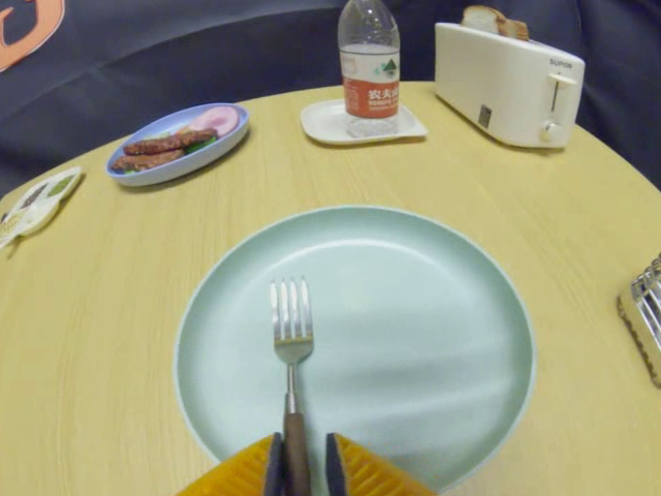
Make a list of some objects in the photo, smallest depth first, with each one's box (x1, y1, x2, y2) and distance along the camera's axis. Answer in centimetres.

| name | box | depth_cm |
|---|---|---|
| white square plate | [301, 99, 428, 145] | 38.0 |
| blue plate | [105, 102, 249, 186] | 43.1 |

